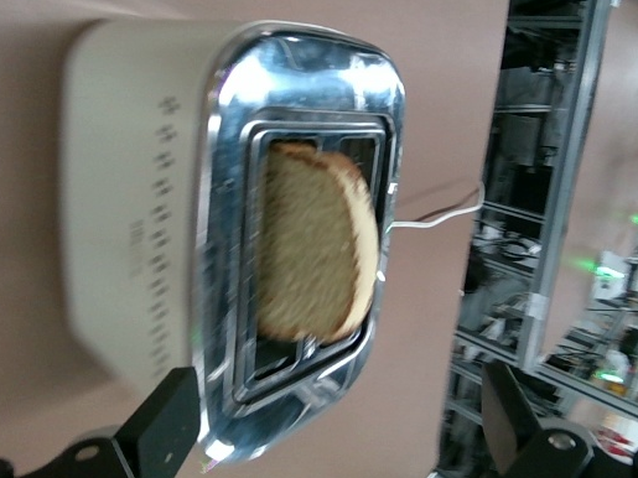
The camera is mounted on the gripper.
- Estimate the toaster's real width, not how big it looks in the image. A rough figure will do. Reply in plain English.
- Somewhere near 22 centimetres.
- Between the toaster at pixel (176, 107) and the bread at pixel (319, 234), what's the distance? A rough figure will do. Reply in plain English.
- Approximately 9 centimetres.
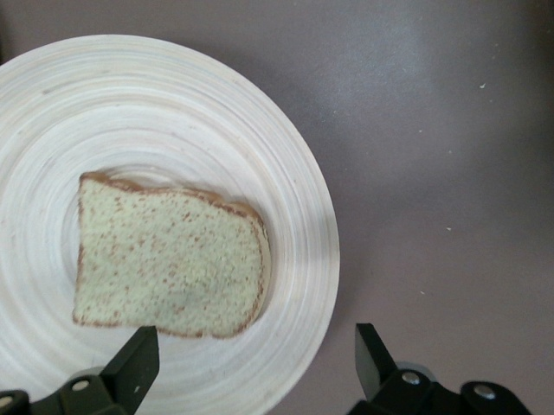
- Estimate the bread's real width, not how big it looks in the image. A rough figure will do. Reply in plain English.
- Somewhere near 14 centimetres.
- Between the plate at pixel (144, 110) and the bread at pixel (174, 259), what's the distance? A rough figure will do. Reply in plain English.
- Approximately 11 centimetres.
